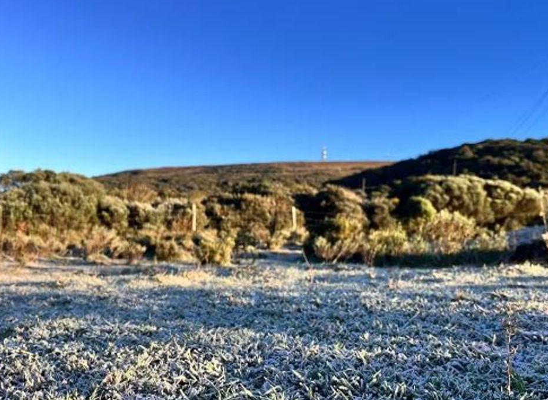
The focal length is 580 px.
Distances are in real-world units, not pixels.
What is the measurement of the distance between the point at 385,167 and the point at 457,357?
42548mm

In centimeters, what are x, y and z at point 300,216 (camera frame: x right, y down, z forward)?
(110, 67, 2371)

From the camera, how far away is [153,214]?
69.2ft

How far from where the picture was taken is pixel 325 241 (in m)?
14.0

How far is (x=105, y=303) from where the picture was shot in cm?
629

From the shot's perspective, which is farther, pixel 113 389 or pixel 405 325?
pixel 405 325

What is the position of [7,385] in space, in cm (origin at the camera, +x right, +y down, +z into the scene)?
(-153, 106, 332)

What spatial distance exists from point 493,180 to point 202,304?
94.1ft

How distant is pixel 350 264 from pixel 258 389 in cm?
897

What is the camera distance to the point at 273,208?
25.7 meters

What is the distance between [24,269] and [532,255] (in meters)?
9.91

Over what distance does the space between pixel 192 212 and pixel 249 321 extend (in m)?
16.5

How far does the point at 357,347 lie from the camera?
12.9 feet

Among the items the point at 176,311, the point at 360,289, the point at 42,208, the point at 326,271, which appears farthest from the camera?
the point at 42,208

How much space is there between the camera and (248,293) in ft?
21.8

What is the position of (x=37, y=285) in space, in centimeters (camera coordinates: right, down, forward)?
(-334, 121, 815)

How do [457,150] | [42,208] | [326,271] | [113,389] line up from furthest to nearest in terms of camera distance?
1. [457,150]
2. [42,208]
3. [326,271]
4. [113,389]

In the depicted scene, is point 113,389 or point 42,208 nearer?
point 113,389

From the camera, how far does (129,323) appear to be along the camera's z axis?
16.2ft

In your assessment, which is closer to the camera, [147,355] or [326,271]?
[147,355]

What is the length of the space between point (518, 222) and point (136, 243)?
1532 centimetres

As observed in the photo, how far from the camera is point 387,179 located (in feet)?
135

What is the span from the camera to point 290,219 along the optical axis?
23.2 m
